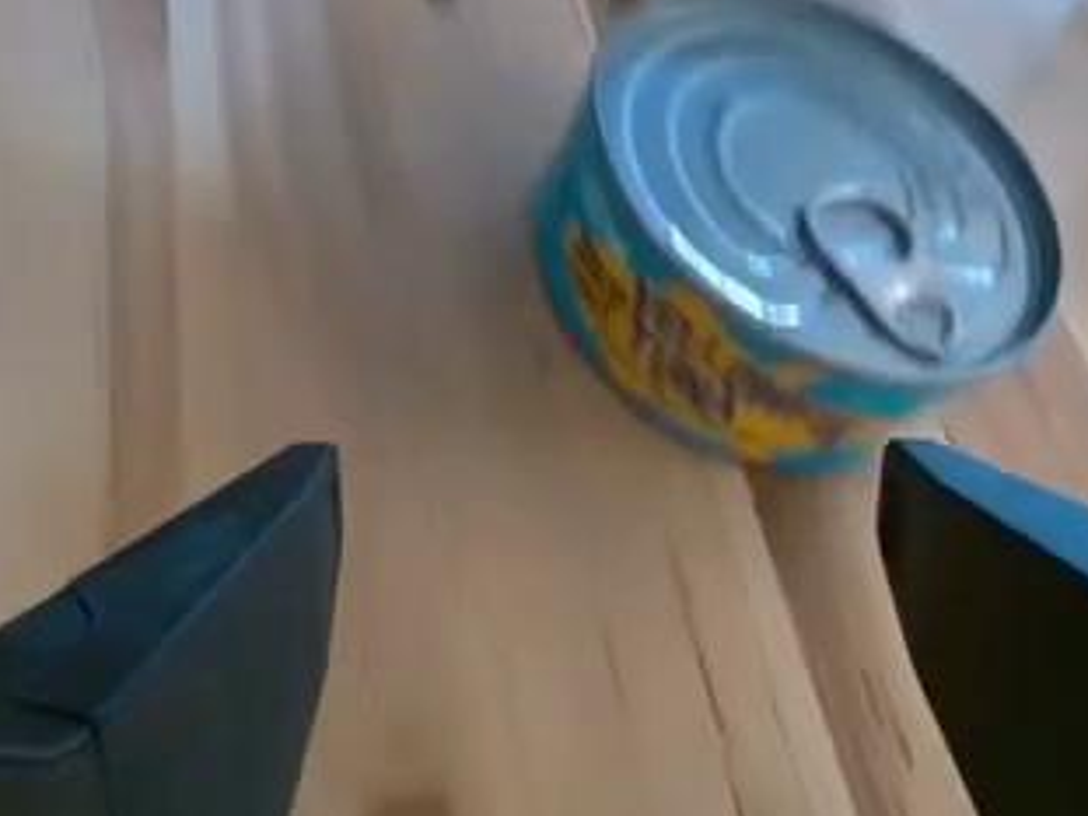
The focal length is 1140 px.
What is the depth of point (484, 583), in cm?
16.1
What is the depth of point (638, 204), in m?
0.17
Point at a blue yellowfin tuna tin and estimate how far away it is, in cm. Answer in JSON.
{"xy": [795, 222], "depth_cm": 17.4}
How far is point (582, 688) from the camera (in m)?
0.16
